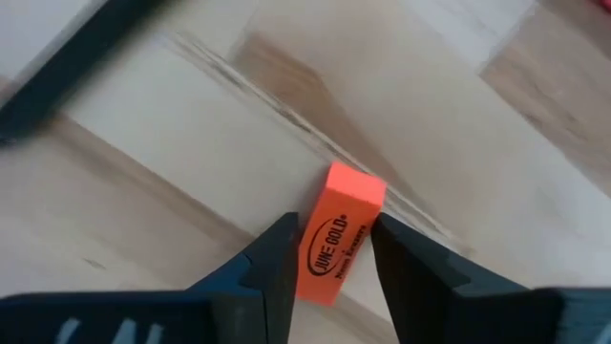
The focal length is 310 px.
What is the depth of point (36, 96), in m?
0.079
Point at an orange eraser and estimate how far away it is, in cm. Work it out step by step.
Position in the image: (350, 200)
Endpoints: (308, 225), (359, 246)
Apparent span = sqrt((359 - 308)^2 + (246 - 225)^2) = 55 px
True span ≈ 1.7 cm
Depth = focal length * true span / apparent span = 310 * 1.7 / 55 = 9.6 cm
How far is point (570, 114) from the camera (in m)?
0.093
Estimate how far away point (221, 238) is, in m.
0.096
